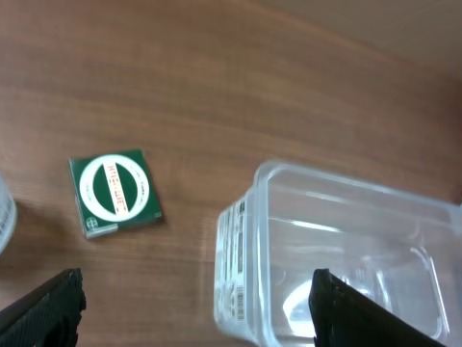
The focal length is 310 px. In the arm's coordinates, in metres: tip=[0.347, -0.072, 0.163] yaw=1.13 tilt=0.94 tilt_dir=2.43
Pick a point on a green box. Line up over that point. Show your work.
Green box: pixel (117, 205)
Going straight down, the gripper lands at: (119, 304)
Offset right in the image ≈ -0.012 m
Offset up in the image ≈ 0.073 m
Image right, in the arm's axes = (cos(yaw), sin(yaw)) = (cos(1.13), sin(1.13)) = (0.427, 0.904)
Image up, in the arm's axes = (-sin(yaw), cos(yaw)) = (-0.904, 0.427)
Move = offset right × image right + offset up × image up = -0.012 × (0.427, 0.904) + 0.073 × (-0.904, 0.427) = (-0.071, 0.020) m
Goal = tip + move = (0.347, -0.072) + (-0.071, 0.020) = (0.276, -0.052) m
Length of the move = √((-0.071)² + 0.020²) = 0.074 m
Lined up before the move (within 0.02 m)? 0.074 ≥ 0.02, so no
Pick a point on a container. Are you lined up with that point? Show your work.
Container: pixel (408, 247)
Going straight down, the gripper lands at: (119, 304)
Offset right in the image ≈ 0.344 m
Offset up in the image ≈ 0.073 m
Image right, in the arm's axes = (cos(yaw), sin(yaw)) = (cos(1.13), sin(1.13)) = (0.427, 0.904)
Image up, in the arm's axes = (-sin(yaw), cos(yaw)) = (-0.904, 0.427)
Move = offset right × image right + offset up × image up = 0.344 × (0.427, 0.904) + 0.073 × (-0.904, 0.427) = (0.081, 0.342) m
Goal = tip + move = (0.347, -0.072) + (0.081, 0.342) = (0.428, 0.270) m
Length of the move = √(0.081² + 0.342²) = 0.351 m
Lined up (within 0.02 m)? 0.351 ≥ 0.02, so no
